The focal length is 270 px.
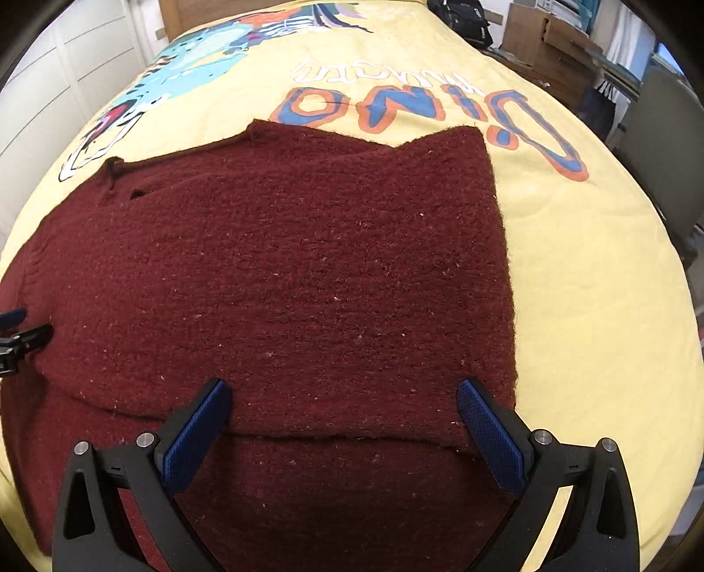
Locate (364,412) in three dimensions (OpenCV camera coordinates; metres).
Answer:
(0.006, 0.043, 0.099)

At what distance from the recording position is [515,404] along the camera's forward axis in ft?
0.344

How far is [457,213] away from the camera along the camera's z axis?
121mm

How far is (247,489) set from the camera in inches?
3.50

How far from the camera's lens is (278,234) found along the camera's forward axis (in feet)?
0.433

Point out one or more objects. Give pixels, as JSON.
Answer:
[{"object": "bed cover", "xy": [594, 264]}]

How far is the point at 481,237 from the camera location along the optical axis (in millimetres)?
116

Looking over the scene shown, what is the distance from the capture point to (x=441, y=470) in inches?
3.57

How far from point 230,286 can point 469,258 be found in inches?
4.45

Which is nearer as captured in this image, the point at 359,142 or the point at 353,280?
the point at 353,280

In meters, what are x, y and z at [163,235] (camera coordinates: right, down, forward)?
(-0.115, -0.041, 0.138)

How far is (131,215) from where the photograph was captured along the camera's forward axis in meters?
0.148

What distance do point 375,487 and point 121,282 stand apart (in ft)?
0.596

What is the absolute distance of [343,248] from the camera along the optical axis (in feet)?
0.413

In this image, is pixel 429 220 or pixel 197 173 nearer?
pixel 429 220

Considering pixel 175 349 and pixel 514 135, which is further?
pixel 514 135

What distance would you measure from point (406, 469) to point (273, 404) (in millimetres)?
60

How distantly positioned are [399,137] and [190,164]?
0.169m
